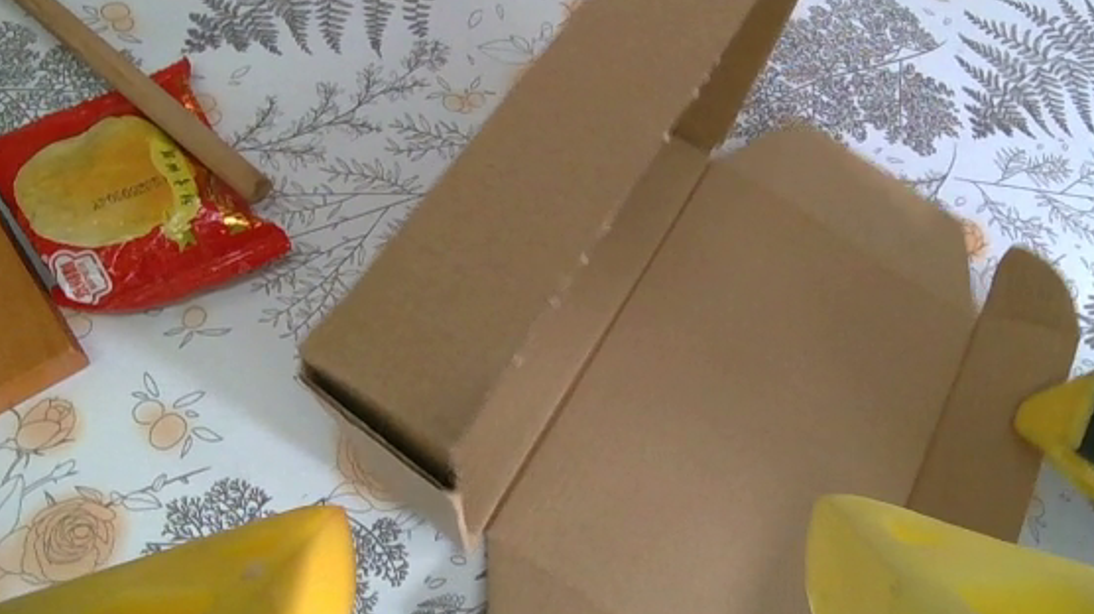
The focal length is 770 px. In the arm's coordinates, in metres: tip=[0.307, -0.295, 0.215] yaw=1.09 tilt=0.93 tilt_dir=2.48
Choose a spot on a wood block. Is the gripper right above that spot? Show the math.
Wood block: at (2, 345)
Going straight down, the gripper lands at: (450, 604)
Error right in the picture: about -0.153 m
Error up in the picture: about 0.078 m
Picture right, in the arm's axes = (cos(yaw), sin(yaw)) = (cos(1.09), sin(1.09)) = (0.462, 0.887)
Picture up, in the arm's axes = (-sin(yaw), cos(yaw)) = (-0.887, 0.462)
Move = error right * picture right + error up * picture up = -0.153 * (0.462, 0.887) + 0.078 * (-0.887, 0.462) = (-0.140, -0.100) m
New position = tip + move = (0.307, -0.295) + (-0.140, -0.100) = (0.167, -0.395) m
Length of the move = sqrt((-0.140)^2 + (-0.100)^2) = 0.172 m
Lined up (within 0.02 m)? 0.172 >= 0.02, so no
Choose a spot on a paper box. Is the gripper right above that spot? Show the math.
Paper box: at (624, 345)
Going straight down, the gripper lands at: (450, 604)
Error right in the picture: about 0.065 m
Error up in the picture: about 0.097 m
Picture right, in the arm's axes = (cos(yaw), sin(yaw)) = (cos(1.09), sin(1.09)) = (0.462, 0.887)
Picture up, in the arm's axes = (-sin(yaw), cos(yaw)) = (-0.887, 0.462)
Move = error right * picture right + error up * picture up = 0.065 * (0.462, 0.887) + 0.097 * (-0.887, 0.462) = (-0.056, 0.102) m
New position = tip + move = (0.307, -0.295) + (-0.056, 0.102) = (0.251, -0.193) m
Length of the move = sqrt((-0.056)^2 + 0.102^2) = 0.116 m
Lined up (within 0.02 m)? 0.116 >= 0.02, so no
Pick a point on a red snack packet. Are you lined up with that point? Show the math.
Red snack packet: at (134, 229)
Going straight down, the gripper lands at: (450, 604)
Error right in the picture: about -0.119 m
Error up in the picture: about 0.121 m
Picture right, in the arm's axes = (cos(yaw), sin(yaw)) = (cos(1.09), sin(1.09)) = (0.462, 0.887)
Picture up, in the arm's axes = (-sin(yaw), cos(yaw)) = (-0.887, 0.462)
Move = error right * picture right + error up * picture up = -0.119 * (0.462, 0.887) + 0.121 * (-0.887, 0.462) = (-0.162, -0.050) m
New position = tip + move = (0.307, -0.295) + (-0.162, -0.050) = (0.145, -0.345) m
Length of the move = sqrt((-0.162)^2 + (-0.050)^2) = 0.170 m
Lined up (within 0.02 m)? 0.170 >= 0.02, so no
